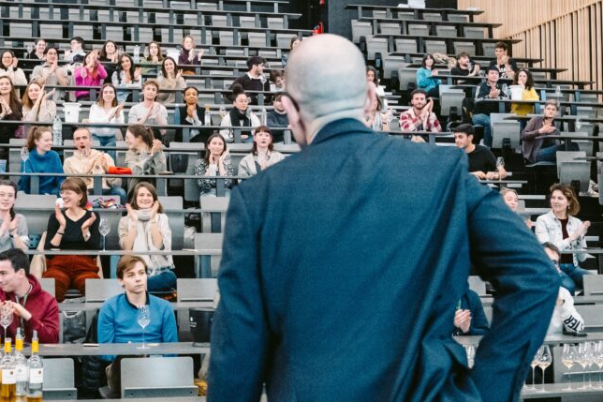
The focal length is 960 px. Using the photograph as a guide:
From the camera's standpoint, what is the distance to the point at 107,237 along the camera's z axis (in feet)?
19.6

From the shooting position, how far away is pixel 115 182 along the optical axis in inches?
268

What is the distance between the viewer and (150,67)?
10117 millimetres

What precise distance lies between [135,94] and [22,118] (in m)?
1.73

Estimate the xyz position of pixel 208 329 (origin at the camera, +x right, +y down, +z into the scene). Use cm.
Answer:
(-48, 65, 489)

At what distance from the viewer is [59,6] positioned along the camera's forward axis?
1315 cm

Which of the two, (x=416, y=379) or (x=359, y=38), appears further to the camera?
(x=359, y=38)

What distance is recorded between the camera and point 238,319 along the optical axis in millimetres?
1346

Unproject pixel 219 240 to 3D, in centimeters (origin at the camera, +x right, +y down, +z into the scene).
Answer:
(-52, 25, 609)

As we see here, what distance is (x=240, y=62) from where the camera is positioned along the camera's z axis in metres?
12.0

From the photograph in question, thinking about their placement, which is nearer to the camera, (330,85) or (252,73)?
(330,85)

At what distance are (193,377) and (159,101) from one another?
5193 mm

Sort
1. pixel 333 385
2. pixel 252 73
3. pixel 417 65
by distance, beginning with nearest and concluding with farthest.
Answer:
1. pixel 333 385
2. pixel 252 73
3. pixel 417 65

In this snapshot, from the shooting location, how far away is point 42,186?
6683mm

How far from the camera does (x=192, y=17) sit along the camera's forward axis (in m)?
13.1

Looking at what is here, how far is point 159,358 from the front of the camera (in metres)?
3.82

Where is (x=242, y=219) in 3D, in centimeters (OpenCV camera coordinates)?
(-9, 3, 138)

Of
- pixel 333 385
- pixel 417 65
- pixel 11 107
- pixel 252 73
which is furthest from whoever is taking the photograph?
pixel 417 65

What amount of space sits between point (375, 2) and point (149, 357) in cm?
1226

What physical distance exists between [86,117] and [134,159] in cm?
158

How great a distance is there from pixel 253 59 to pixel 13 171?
4.02 metres

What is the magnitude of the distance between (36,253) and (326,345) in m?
4.21

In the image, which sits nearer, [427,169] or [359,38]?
[427,169]
